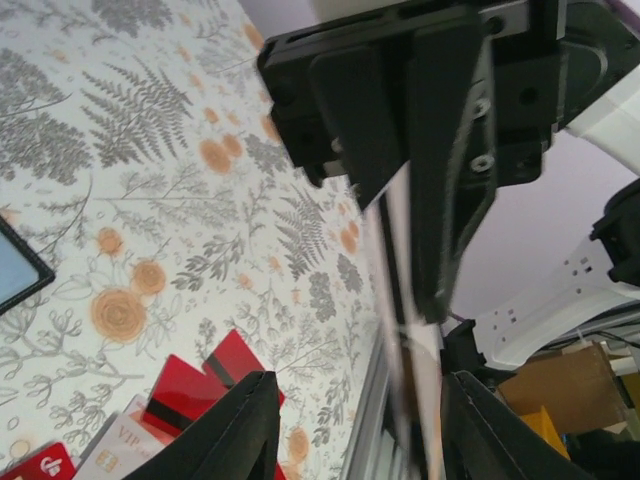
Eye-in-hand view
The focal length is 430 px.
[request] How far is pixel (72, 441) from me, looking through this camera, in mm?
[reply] 260 millimetres.
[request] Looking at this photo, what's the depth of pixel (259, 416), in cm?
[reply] 8.6 centimetres.
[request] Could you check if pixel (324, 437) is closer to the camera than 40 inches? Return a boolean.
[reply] True
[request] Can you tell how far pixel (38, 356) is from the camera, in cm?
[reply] 26.5 centimetres.
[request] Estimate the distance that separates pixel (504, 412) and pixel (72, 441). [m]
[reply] 0.272 metres.
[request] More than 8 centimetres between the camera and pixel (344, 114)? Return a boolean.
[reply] True
